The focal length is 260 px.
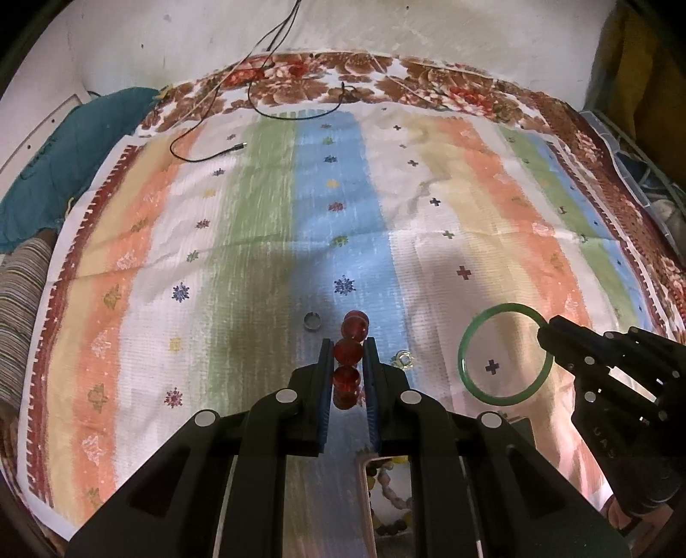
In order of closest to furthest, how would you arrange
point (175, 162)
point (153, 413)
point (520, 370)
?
point (153, 413)
point (520, 370)
point (175, 162)

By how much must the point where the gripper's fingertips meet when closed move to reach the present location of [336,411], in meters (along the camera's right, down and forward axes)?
(-0.009, 0.080, 0.085)

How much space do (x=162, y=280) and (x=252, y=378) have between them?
0.172 m

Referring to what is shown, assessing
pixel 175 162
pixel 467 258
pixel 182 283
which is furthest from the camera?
pixel 175 162

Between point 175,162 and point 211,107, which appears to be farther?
point 211,107

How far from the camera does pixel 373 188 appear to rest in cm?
36.5

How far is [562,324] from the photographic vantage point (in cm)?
12.9

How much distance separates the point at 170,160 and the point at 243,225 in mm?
288

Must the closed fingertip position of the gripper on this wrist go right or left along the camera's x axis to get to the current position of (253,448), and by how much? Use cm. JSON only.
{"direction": "left", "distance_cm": 2.3}

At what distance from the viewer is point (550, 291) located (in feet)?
0.954

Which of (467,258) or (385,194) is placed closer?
(467,258)

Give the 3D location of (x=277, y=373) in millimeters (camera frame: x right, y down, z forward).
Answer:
(-65, 84, 230)

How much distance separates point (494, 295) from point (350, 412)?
0.689 feet

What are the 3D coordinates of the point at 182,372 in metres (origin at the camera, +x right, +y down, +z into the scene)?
(-0.166, 0.090, 0.217)

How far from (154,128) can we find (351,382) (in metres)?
0.797

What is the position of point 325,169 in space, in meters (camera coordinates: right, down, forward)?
(-0.034, -0.177, 0.383)

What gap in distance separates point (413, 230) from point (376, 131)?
26.6 centimetres

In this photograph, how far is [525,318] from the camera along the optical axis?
268 mm

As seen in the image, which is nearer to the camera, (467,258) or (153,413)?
(153,413)

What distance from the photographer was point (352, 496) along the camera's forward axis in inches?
6.83

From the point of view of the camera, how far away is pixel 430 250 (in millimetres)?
307

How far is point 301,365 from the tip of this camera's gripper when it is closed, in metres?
0.122

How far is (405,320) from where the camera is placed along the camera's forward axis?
26.5cm

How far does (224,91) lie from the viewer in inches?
21.04

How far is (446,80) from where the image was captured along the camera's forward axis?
22.98 inches

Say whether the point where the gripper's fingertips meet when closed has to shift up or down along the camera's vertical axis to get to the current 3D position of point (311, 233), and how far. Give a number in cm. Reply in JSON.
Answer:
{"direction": "up", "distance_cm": 9.5}

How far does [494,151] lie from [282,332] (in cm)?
56.5
